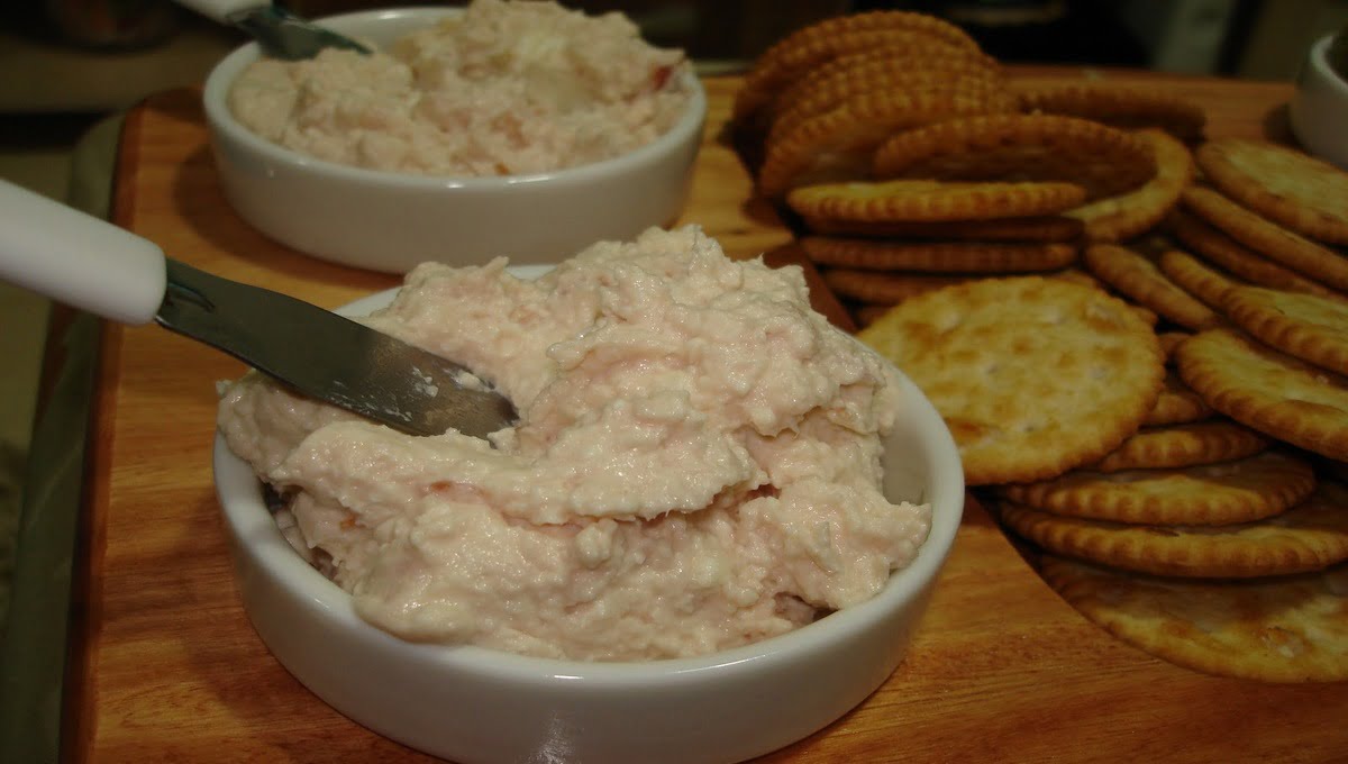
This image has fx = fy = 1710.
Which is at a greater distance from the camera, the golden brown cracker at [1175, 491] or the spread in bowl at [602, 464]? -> the golden brown cracker
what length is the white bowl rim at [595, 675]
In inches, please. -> about 3.7 inches
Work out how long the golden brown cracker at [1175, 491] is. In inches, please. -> about 2.1 inches
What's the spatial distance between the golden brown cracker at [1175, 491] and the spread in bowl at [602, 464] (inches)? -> about 4.6 inches
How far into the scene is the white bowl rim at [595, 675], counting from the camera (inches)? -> about 8.6 inches
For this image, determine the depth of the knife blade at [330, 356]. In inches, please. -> about 9.6 inches
